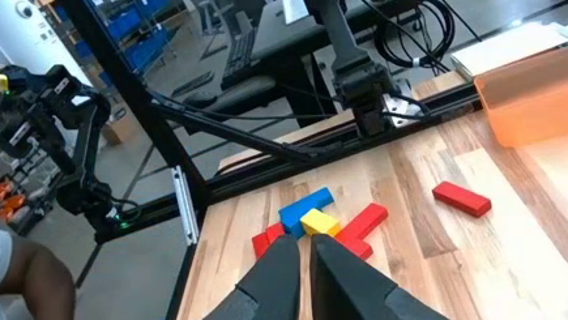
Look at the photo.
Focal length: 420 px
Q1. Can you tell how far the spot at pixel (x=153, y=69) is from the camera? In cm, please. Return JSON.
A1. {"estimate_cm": 512.6}

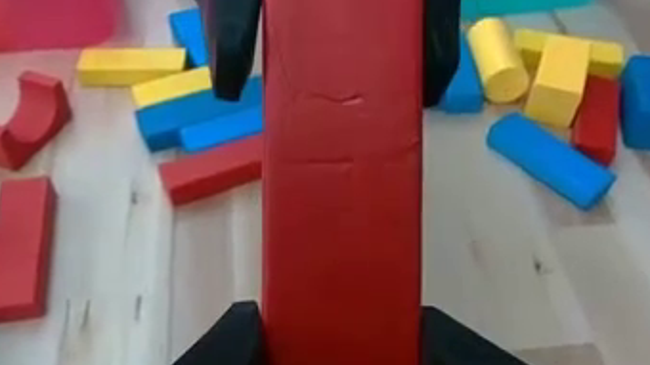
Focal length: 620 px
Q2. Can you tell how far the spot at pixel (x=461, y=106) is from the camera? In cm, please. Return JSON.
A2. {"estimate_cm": 42.4}

